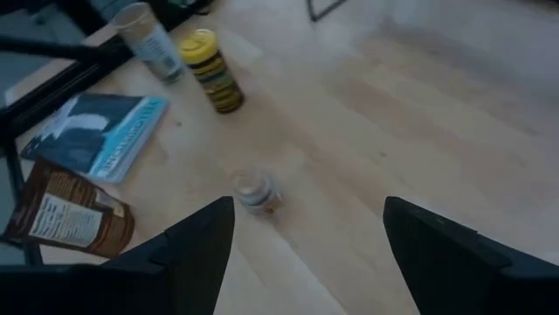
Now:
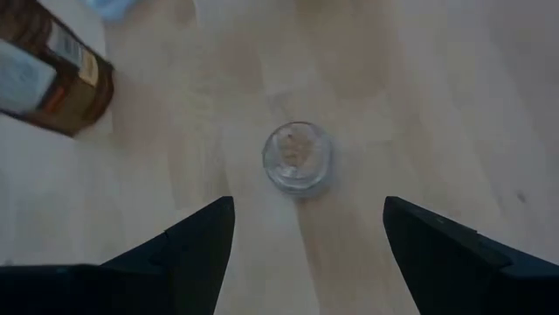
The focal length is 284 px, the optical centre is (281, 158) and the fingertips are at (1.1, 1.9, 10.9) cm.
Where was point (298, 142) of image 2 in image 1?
[246, 175]
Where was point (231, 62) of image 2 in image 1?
[198, 169]
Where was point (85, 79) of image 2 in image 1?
[117, 214]
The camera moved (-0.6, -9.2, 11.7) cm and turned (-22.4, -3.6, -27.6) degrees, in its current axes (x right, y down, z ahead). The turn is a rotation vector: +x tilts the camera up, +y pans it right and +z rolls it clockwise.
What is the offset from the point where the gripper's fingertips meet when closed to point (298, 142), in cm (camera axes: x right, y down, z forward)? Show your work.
Same point in image 1: (246, 175)
Lens distortion: small
With the camera's turn undone = (246, 175) rotated by (22.4, 3.6, 27.6) degrees = (285, 50)
Disparity in y = 50 - 142 = -92 px
Pixels from centre = 50 - 158 = -108 px
Depth = (focal length · move down - pixels from centre · move ahead) / disparity = (284 · (-9.2) - (-108) · 11.7) / (-92) = (-2612.8 - (-1263.6)) / (-92) = -1349.2 / (-92) = 14.7 cm
Right of the camera = (x - centre x) · depth / focal length = (298 - 281) · 14.7 / 284 = 0.9 cm
Down from the camera = (y - centre y) · depth / focal length = (142 - 158) · 14.7 / 284 = -0.8 cm
From the fingertips = (right, down, depth) - fingertips = (0.9, -0.8, 14.7) - (1.1, 1.9, 10.9) = (-0.2, -2.7, 3.8) cm
Would the fingertips close on that exact spot? no
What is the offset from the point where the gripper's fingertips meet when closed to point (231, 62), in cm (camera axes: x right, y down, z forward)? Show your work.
Same point in image 1: (198, 169)
Lens distortion: small
With the camera's turn undone = (198, 169) rotated by (22.4, 3.6, 27.6) degrees = (243, 19)
Disparity in y = 19 - 62 = -43 px
Pixels from centre = 19 - 158 = -139 px
Depth = (focal length · move down - pixels from centre · move ahead) / disparity = (284 · (-9.2) - (-139) · 11.7) / (-43) = (-2612.8 - (-1626.3)) / (-43) = -986.5 / (-43) = 22.9 cm
Right of the camera = (x - centre x) · depth / focal length = (231 - 281) · 22.9 / 284 = -4.0 cm
Down from the camera = (y - centre y) · depth / focal length = (62 - 158) · 22.9 / 284 = -7.7 cm
From the fingertips = (right, down, depth) - fingertips = (-4.0, -7.7, 22.9) - (1.1, 1.9, 10.9) = (-5.1, -9.6, 12.0) cm
Would the fingertips close on that exact spot? no
